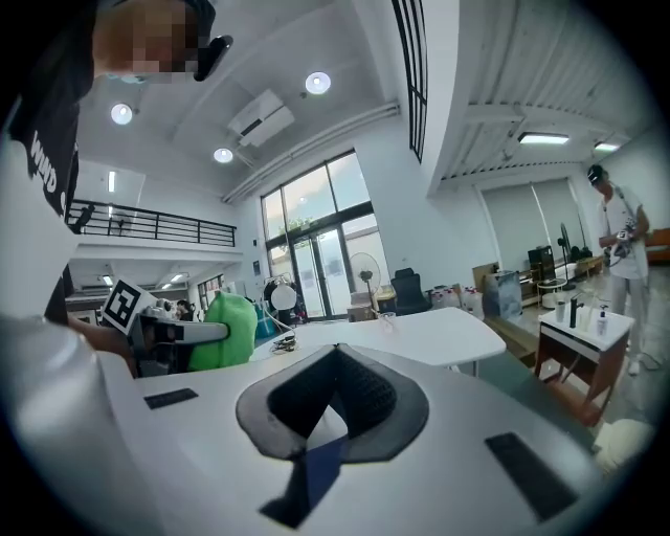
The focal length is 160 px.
- farther target (pixel (354,183), pixel (479,286)): pixel (354,183)
- d(pixel (276,249), pixel (354,183)): 294 centimeters
- which farther pixel (276,249) vs pixel (442,135): pixel (276,249)
- distance camera to pixel (340,195): 395 centimeters
- farther from camera (pixel (270,257) vs pixel (442,278)): pixel (270,257)
- pixel (442,135) ↔ pixel (442,278) distance: 251 centimeters
